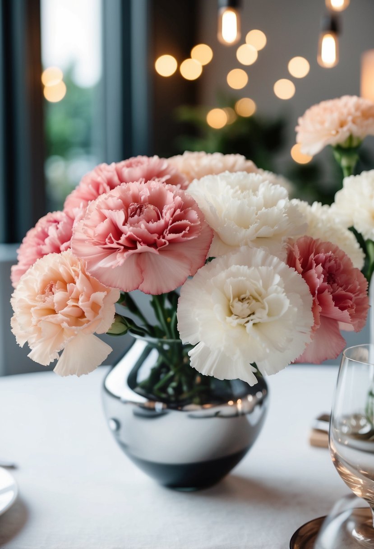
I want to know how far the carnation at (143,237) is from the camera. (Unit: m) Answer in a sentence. The carnation at (143,237) appears at a camera distance of 0.455 m.
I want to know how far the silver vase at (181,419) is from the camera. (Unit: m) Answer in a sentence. The silver vase at (181,419) appears at a camera distance of 0.560 m.
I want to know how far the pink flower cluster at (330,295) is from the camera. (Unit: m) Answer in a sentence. The pink flower cluster at (330,295) appears at a camera distance of 0.467 m.
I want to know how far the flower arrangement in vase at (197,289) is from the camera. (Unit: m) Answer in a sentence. The flower arrangement in vase at (197,289) appears at a camera distance of 0.457 m.
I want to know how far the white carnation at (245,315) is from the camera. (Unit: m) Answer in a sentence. The white carnation at (245,315) appears at a camera distance of 0.447 m.
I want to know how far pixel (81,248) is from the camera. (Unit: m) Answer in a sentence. Pixel (81,248) appears at a camera distance of 0.462 m.
